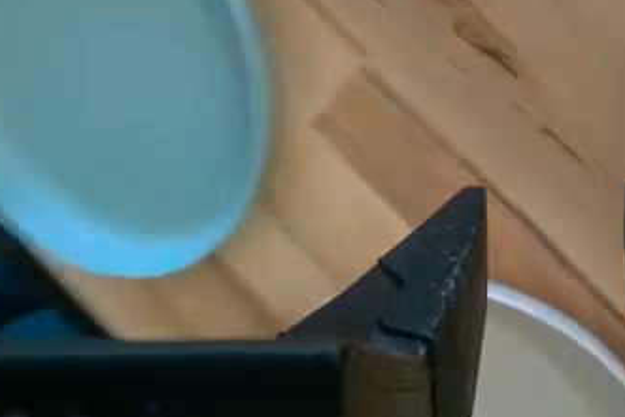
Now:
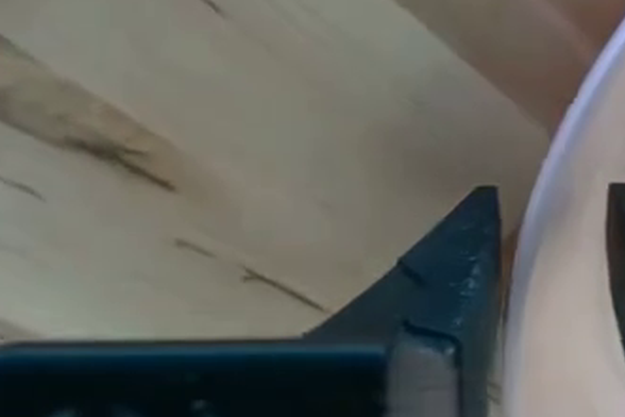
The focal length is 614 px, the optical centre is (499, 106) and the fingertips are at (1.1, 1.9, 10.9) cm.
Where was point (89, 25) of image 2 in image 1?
out of view
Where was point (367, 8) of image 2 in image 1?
out of view
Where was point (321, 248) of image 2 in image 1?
[580, 118]
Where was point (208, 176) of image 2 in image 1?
[533, 74]
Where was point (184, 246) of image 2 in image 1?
[517, 108]
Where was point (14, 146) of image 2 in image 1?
[460, 47]
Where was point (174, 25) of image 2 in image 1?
out of view
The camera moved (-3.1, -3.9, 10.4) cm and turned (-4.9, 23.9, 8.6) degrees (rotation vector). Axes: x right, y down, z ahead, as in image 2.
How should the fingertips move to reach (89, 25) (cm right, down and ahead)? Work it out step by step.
Match in image 1: out of view, so can't triangulate
Estimated depth ≈ 9.9 cm
Right of the camera = (x - centre x) * depth / focal length = (89 - 499) * 9.9 / 614 = -6.6 cm
Down from the camera = (y - centre y) * depth / focal length = (25 - 106) * 9.9 / 614 = -1.3 cm
From the fingertips = (right, down, depth) - fingertips = (-6.6, -1.3, 9.9) - (1.1, 1.9, 10.9) = (-7.7, -3.2, -1.0) cm
If I closed now, would that point be between the fingertips? no
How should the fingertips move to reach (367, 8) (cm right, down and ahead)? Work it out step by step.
Match in image 1: out of view, so can't triangulate
Estimated depth ≈ 10.6 cm
Right of the camera = (x - centre x) * depth / focal length = (367 - 499) * 10.6 / 614 = -2.3 cm
Down from the camera = (y - centre y) * depth / focal length = (8 - 106) * 10.6 / 614 = -1.7 cm
From the fingertips = (right, down, depth) - fingertips = (-2.3, -1.7, 10.6) - (1.1, 1.9, 10.9) = (-3.4, -3.6, -0.3) cm
If I closed now, would that point be between the fingertips? no
